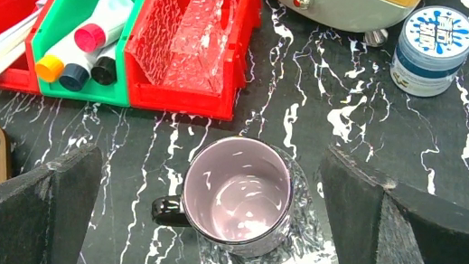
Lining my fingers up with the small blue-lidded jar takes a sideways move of 20.5 cm to the right.
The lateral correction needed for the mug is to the right.
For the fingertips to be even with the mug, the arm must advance 9.6 cm.
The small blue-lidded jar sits 36.3 cm from the camera.
